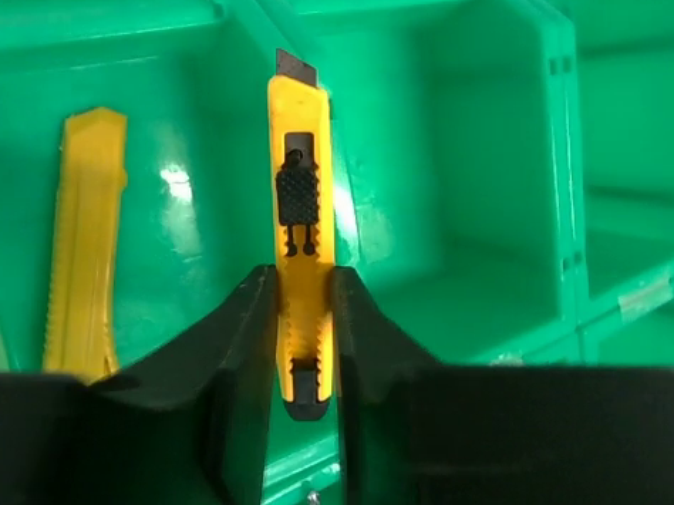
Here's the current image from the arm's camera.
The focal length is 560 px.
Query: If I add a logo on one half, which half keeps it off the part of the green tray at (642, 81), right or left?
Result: left
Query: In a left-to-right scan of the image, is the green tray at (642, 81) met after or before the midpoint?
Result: after
